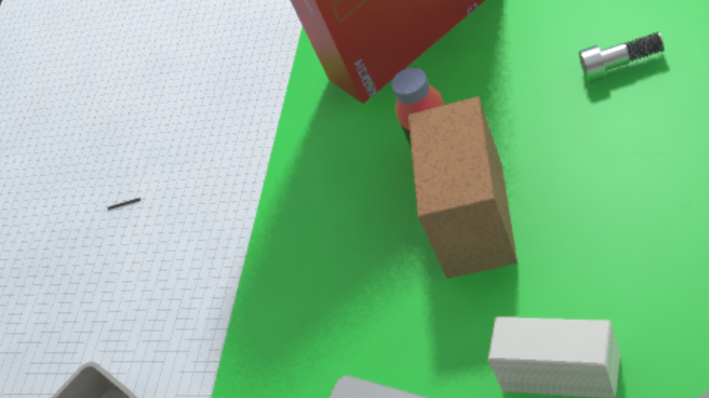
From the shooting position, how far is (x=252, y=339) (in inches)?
37.96

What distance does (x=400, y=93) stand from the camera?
0.944 meters

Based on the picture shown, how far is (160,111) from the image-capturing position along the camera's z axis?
1.191 m

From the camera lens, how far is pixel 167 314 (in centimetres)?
101.4

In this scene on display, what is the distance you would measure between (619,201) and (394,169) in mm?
212

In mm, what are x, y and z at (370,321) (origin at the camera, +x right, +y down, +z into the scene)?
(14, 104, 936)

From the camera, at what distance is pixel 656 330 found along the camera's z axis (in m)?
0.847

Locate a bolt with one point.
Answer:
[617, 55]

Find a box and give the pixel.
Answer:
(461, 188)

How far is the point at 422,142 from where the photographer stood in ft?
3.002

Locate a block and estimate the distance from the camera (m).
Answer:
(555, 357), 0.800 m

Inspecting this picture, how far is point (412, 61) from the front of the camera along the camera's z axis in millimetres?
1109

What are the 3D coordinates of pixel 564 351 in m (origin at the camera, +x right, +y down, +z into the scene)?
(0.152, 0.110, 0.801)

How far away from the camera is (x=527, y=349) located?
31.93 inches
